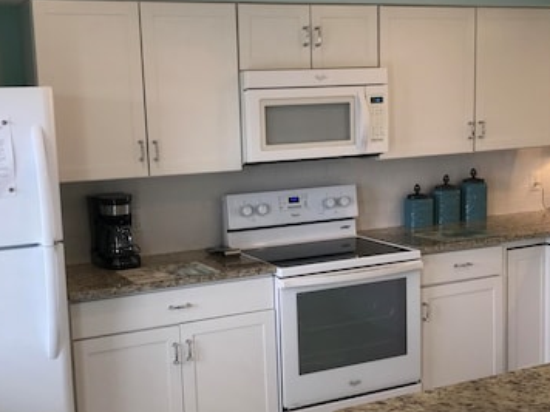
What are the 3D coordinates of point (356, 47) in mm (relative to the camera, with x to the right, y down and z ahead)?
(387, -761, 3824)

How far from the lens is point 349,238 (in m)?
4.10

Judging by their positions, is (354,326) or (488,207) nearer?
(354,326)

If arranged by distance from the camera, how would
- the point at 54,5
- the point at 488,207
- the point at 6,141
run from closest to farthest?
the point at 6,141 → the point at 54,5 → the point at 488,207

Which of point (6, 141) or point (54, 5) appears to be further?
point (54, 5)

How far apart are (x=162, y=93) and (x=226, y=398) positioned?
1344mm

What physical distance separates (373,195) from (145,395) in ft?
5.72

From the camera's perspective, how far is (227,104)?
356 centimetres

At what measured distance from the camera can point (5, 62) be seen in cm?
342

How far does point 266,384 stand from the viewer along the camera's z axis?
3409 millimetres

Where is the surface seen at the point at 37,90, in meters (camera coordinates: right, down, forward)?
(-0.82, -0.40, 2.73)

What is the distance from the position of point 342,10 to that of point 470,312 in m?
1.60

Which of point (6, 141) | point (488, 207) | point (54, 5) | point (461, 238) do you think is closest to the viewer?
point (6, 141)

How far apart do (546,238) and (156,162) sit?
2.04 meters

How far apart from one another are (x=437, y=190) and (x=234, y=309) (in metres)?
1.59

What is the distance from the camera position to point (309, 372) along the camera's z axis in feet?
11.4

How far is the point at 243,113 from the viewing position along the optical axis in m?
3.57

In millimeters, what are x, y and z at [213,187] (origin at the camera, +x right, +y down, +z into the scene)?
(-300, -90, 3859)

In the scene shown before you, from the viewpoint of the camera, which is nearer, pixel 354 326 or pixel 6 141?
pixel 6 141

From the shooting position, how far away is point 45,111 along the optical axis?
9.02 feet

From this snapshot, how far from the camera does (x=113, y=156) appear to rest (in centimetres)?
333

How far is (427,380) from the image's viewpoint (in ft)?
12.5

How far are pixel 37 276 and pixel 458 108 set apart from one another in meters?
2.38
